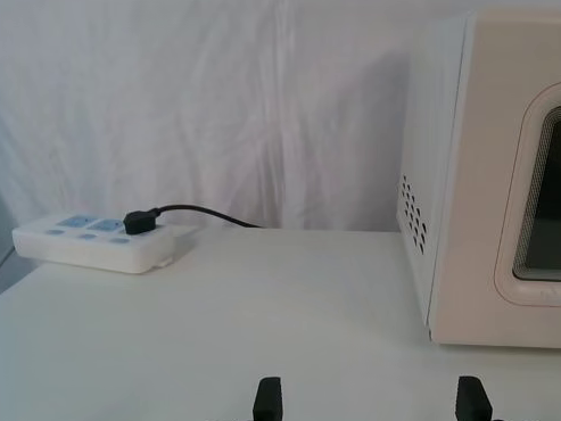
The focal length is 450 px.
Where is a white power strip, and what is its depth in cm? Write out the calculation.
Pixel: (99, 244)
Edges: (12, 231), (173, 252)
Span in pixels = sqrt((173 - 12)^2 + (252 - 231)^2) = 162 px
Physical span ≈ 17.9 cm
Distance = focal length * physical span / span in pixels = 450 * 17.9 / 162 = 49.7 cm
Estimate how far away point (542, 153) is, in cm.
29.7
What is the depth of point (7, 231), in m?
0.721
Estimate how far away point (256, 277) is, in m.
0.484
